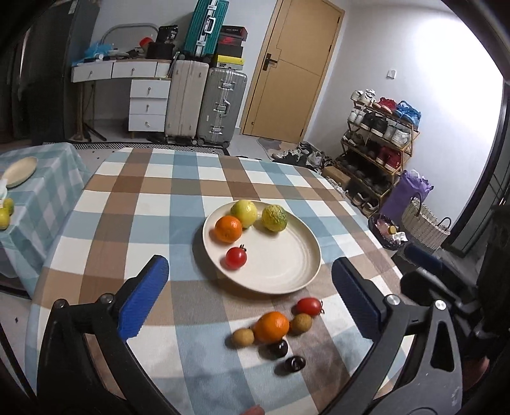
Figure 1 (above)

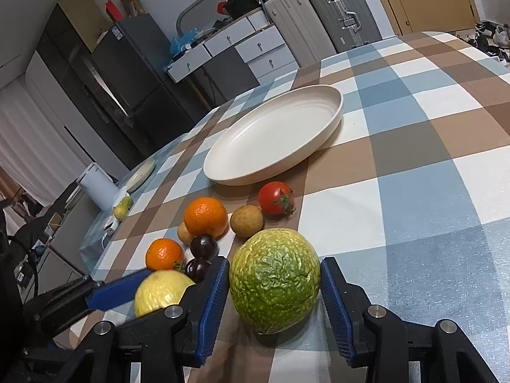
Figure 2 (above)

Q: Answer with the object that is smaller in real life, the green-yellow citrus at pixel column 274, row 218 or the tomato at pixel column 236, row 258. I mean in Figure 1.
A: The tomato.
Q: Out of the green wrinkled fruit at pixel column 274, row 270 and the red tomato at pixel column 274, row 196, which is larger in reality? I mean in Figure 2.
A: The green wrinkled fruit.
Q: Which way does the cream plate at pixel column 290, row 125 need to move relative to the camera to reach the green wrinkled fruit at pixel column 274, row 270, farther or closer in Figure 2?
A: Closer.
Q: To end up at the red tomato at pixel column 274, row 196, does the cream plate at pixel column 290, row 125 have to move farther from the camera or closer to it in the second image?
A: Closer.
